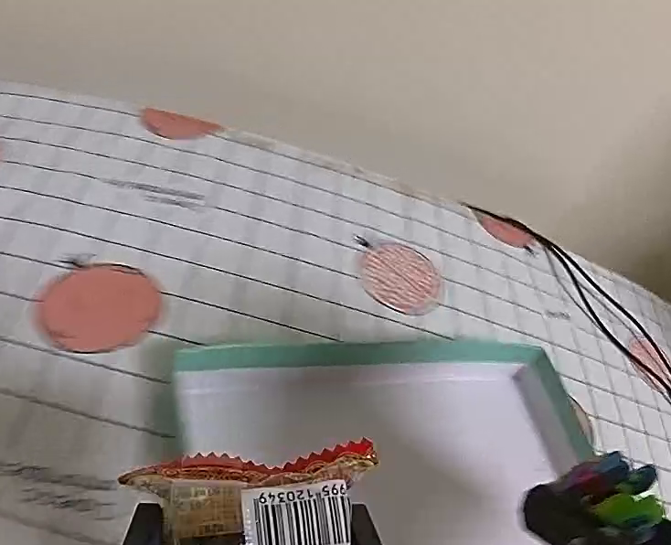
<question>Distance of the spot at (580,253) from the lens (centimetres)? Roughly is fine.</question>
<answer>about 56 centimetres</answer>
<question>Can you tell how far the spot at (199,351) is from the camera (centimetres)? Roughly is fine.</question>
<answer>about 24 centimetres</answer>
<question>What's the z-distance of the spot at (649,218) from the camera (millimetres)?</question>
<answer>about 527 millimetres</answer>
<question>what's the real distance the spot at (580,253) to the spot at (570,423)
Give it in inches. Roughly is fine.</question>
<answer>about 12 inches</answer>
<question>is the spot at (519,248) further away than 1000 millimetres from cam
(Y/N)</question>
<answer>N</answer>
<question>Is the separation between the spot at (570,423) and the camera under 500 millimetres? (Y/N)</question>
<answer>Y</answer>
